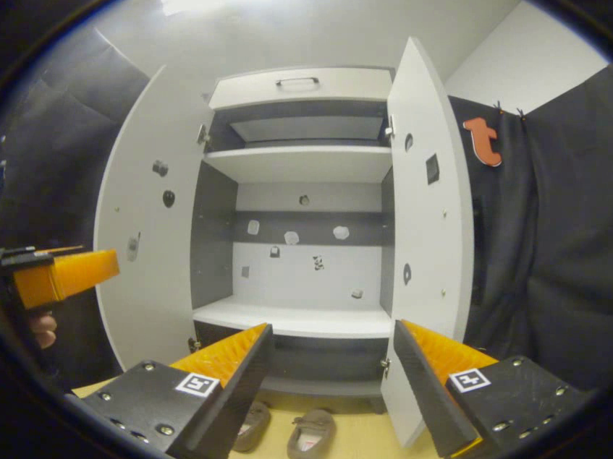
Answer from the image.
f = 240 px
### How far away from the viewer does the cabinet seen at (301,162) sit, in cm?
60.5 centimeters

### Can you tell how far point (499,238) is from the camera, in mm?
729 millimeters

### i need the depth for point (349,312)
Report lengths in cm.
61.2 centimeters

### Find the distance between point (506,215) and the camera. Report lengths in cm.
72.4 centimeters

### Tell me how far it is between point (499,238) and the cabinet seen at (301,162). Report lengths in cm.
87.0 centimeters

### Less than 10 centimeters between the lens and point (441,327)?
Nope

